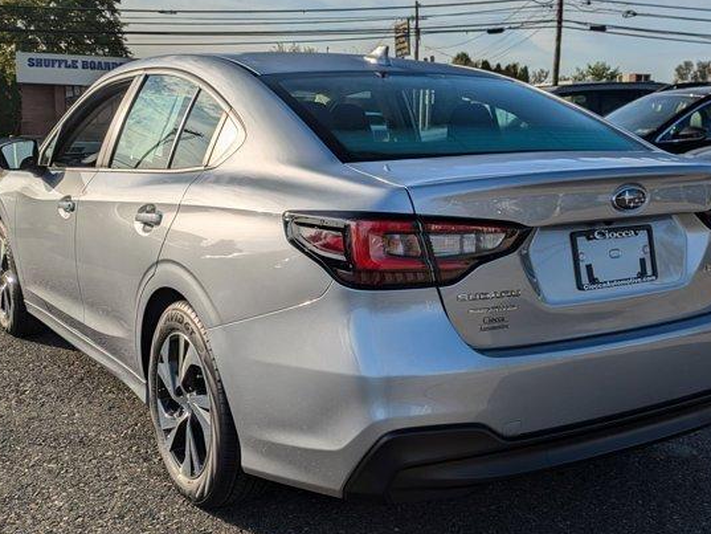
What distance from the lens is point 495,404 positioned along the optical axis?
89.4 inches

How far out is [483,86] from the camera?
11.4 feet

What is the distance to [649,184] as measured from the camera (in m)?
2.52

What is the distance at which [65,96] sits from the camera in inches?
2340

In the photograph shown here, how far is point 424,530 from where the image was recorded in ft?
9.32

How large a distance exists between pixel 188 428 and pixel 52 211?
1647 millimetres

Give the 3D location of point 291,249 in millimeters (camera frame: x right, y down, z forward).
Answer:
(-179, -49, 2405)

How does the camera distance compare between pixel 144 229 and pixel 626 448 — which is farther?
pixel 144 229

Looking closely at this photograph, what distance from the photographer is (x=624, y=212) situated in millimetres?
2465

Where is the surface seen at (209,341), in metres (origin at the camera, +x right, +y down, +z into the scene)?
(-0.46, 0.24, 2.71)

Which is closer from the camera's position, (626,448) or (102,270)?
(626,448)

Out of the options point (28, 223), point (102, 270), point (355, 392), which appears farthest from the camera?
point (28, 223)

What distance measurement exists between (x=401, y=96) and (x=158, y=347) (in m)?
1.30

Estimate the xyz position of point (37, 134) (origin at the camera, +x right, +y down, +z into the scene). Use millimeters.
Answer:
(-21109, -8802, 57055)

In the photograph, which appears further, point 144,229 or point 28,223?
point 28,223

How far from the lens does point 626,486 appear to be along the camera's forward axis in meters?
3.13

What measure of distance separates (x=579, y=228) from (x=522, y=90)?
4.39ft

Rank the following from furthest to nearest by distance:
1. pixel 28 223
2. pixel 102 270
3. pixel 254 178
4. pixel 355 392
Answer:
pixel 28 223 > pixel 102 270 > pixel 254 178 > pixel 355 392

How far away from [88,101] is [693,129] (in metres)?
6.02

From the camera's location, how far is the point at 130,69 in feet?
12.7

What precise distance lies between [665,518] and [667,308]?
0.81 metres

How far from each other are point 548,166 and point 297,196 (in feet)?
2.45

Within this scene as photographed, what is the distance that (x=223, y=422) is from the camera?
270 centimetres
